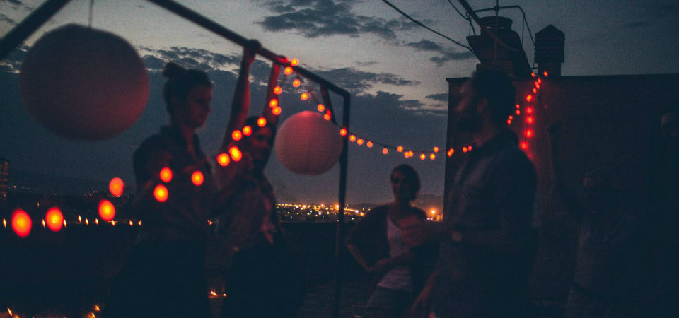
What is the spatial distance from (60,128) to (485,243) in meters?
1.61

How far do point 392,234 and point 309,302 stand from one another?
12.0 ft

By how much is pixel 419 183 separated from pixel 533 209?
63.5 inches

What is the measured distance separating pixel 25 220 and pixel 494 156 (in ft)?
5.75

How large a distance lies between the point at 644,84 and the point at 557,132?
4935 mm

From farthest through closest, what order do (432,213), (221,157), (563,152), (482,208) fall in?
(432,213) → (563,152) → (221,157) → (482,208)

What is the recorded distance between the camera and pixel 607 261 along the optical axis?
9.96 feet

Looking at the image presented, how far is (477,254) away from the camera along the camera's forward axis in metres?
1.81

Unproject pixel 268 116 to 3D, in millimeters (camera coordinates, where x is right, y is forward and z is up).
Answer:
(-427, 2742, 257)

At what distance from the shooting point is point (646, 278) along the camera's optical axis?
549 centimetres

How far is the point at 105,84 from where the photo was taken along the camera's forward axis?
1622 mm

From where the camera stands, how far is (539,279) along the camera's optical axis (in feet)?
22.0

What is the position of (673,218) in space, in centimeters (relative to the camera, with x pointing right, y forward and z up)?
(235, 321, -41)

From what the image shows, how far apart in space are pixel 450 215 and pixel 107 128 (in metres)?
1.43

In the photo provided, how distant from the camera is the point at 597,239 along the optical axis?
313 cm

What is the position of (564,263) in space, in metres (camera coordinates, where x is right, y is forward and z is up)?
(3.27, 6.64, -1.52)

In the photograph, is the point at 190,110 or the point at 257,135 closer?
the point at 190,110

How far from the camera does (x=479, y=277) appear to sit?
180cm

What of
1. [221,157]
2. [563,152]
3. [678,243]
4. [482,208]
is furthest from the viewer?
[563,152]

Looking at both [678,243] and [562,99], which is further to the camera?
[562,99]

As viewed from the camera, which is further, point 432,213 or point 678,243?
point 432,213

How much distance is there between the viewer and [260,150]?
2.65 meters

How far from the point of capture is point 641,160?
661 centimetres
